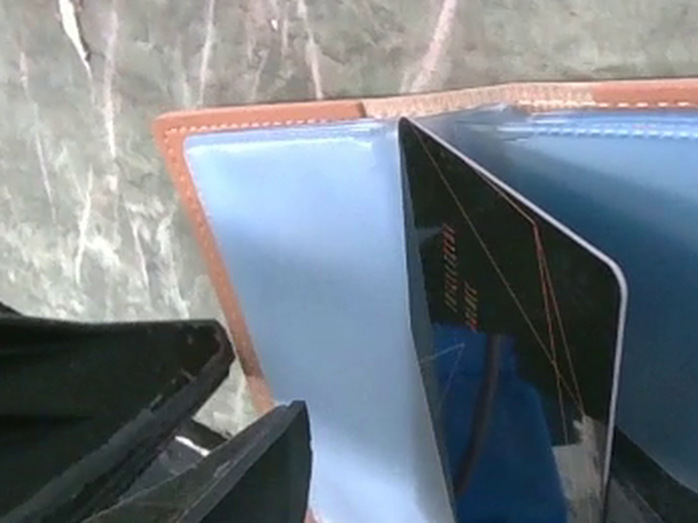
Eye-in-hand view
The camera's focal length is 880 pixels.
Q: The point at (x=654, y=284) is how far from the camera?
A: ~118 millimeters
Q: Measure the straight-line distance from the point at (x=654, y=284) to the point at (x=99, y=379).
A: ~122 millimeters
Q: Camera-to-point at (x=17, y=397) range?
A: ~184 millimeters
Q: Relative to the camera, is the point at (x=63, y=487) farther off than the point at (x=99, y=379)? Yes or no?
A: no
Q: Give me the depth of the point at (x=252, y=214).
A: ~176 millimeters
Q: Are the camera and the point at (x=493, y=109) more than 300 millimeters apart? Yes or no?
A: no
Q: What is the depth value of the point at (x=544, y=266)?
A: ~115 millimeters
